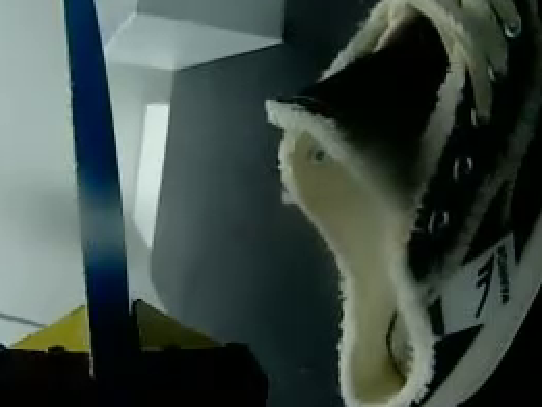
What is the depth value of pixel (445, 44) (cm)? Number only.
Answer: 12.9
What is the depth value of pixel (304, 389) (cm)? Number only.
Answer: 32.7
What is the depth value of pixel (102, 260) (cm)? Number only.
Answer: 7.8
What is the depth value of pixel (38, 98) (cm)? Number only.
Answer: 133.5
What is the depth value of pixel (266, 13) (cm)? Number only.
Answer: 38.2
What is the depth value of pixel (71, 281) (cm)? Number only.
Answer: 152.1
